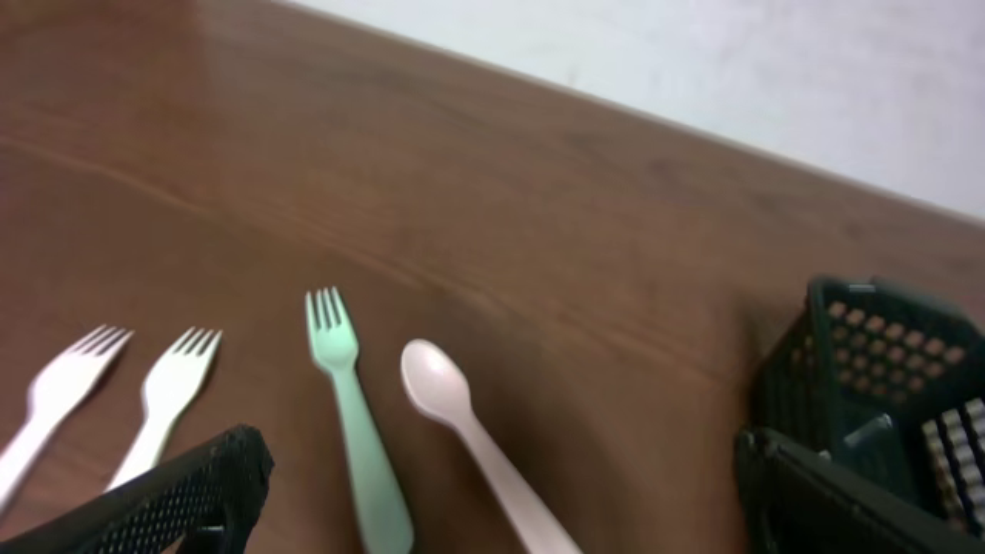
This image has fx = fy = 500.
**Is the black basket at column 870, row 379 on the gripper's right or left side?**
Right.

**Sideways, where's the white spoon compared to the fingertips?**
3.5 centimeters left.

**Could you estimate how far the white spoon is from the camera?**
Around 29.4 centimeters.

